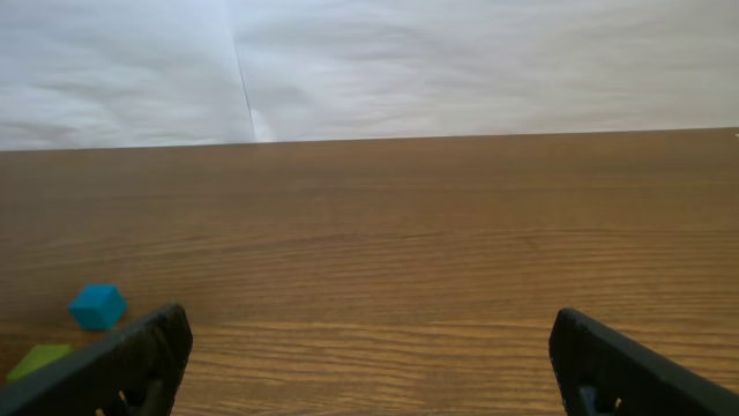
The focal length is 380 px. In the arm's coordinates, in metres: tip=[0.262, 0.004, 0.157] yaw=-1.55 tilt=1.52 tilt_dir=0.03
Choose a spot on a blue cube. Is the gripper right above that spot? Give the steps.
Blue cube: at (97, 306)
Spot straight below the gripper: below the image
Error right in the image ~ -0.234 m
Error up in the image ~ 0.150 m
Image right, in the arm's axes = (cos(yaw), sin(yaw)) = (cos(-1.55), sin(-1.55)) = (0.021, -1.000)
Image up, in the arm's axes = (-sin(yaw), cos(yaw)) = (1.000, 0.021)
Move = error right * image right + error up * image up = -0.234 * (0.021, -1.000) + 0.150 * (1.000, 0.021) = (0.145, 0.237) m
Goal = tip + move = (0.262, 0.004) + (0.145, 0.237) = (0.407, 0.241) m
Distance to move = sqrt(0.145**2 + 0.237**2) = 0.278 m
Lined up (within 0.02 m)? 0.278 >= 0.02, so no
